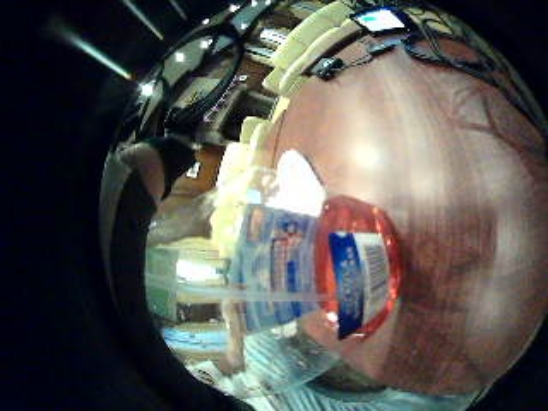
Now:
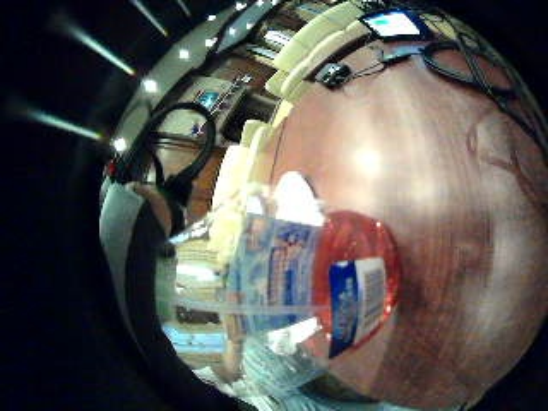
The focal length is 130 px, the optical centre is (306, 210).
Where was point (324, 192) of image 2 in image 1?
[323, 170]
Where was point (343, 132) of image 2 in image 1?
[338, 117]
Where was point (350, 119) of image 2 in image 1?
[344, 105]
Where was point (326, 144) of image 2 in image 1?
[323, 129]
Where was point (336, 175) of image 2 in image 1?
[333, 153]
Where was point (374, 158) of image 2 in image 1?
[365, 134]
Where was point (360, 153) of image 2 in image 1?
[353, 132]
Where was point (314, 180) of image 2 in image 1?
[313, 161]
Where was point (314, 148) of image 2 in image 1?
[312, 134]
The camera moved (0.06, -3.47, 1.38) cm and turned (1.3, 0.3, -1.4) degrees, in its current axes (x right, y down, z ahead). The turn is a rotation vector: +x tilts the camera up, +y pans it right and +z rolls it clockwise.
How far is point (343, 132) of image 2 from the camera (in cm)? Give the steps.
Same point in image 1: (338, 117)
Lens distortion: too large to triangulate
Estimated depth ≈ 19.3 cm
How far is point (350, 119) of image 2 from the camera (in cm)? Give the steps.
Same point in image 1: (344, 105)
Lens distortion: too large to triangulate
Estimated depth ≈ 18.6 cm
